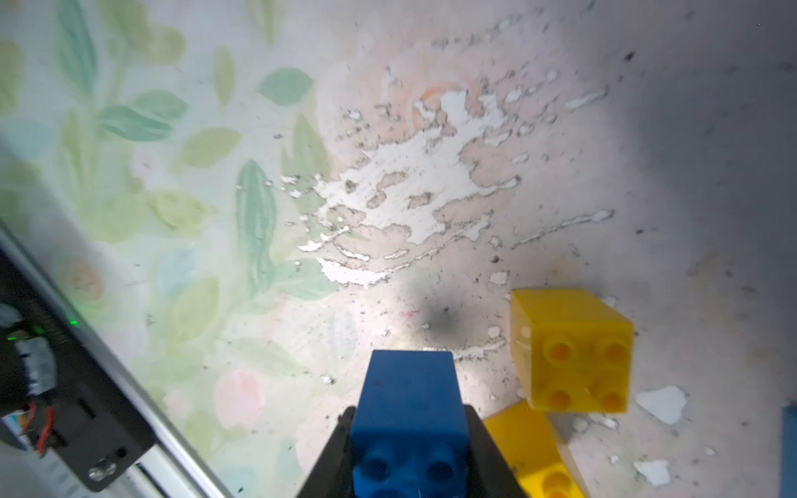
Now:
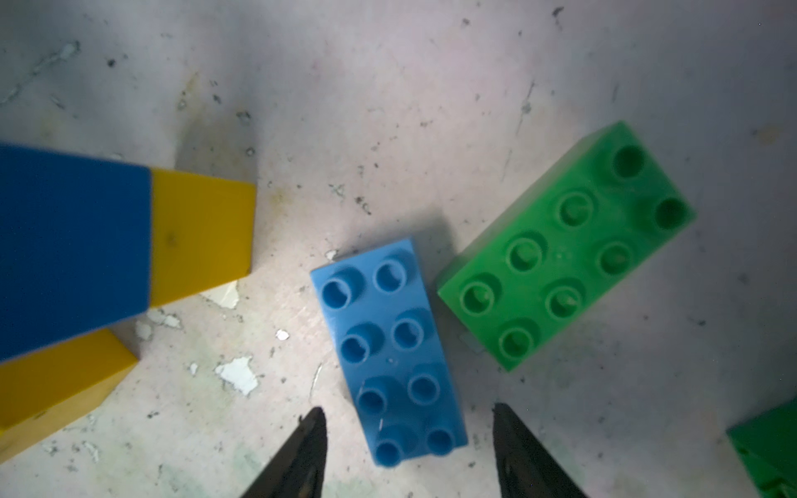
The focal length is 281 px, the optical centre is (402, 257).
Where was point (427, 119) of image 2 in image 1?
out of view
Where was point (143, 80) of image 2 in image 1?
[662, 241]
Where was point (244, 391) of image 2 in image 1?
[654, 483]
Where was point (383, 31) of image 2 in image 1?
out of view
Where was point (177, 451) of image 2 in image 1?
out of view
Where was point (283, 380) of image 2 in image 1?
[695, 483]
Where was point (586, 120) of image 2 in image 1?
out of view
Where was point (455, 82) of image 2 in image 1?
out of view
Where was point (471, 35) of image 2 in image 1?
out of view
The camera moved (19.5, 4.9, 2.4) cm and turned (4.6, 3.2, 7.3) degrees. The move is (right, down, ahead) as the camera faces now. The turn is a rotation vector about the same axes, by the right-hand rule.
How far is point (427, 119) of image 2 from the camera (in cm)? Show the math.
In image 1: out of view, so can't triangulate
Depth ≈ 9.5 cm
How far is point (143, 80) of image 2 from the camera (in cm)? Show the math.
In image 1: (662, 241)
Lens distortion: small, but non-square pixels can throw off triangulation
Depth ≈ 10.1 cm
